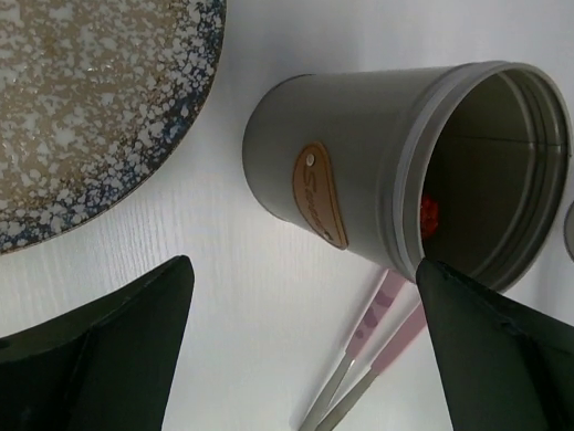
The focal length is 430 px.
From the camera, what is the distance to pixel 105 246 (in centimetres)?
25.3

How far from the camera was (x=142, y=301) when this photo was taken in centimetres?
10.6

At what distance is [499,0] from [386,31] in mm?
137

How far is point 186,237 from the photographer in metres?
0.276

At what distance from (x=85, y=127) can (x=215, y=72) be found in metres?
0.073

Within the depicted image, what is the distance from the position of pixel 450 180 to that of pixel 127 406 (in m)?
0.215

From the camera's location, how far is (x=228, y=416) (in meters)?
0.324

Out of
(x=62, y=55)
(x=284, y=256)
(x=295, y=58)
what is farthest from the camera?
(x=284, y=256)

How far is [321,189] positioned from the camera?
206 millimetres

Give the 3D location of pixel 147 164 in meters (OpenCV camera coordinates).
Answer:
(-0.074, -0.028, 0.235)

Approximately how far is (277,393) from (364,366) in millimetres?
89

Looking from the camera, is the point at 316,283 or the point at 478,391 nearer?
the point at 478,391

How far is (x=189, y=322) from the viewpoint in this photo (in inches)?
11.45

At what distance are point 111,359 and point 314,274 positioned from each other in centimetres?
25.0

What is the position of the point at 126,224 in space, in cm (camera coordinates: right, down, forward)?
(-9.3, 0.5, 25.6)

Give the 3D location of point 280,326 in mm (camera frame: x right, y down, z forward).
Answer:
(-5, 84, 329)

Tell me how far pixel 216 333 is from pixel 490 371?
0.777 ft

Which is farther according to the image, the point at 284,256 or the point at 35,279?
the point at 284,256

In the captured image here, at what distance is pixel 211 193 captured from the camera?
0.911ft

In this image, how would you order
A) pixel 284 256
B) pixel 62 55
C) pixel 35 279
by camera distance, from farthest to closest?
pixel 284 256, pixel 35 279, pixel 62 55

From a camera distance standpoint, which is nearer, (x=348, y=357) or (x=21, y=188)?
(x=21, y=188)

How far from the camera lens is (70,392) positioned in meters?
0.076

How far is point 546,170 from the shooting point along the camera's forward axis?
0.676 ft
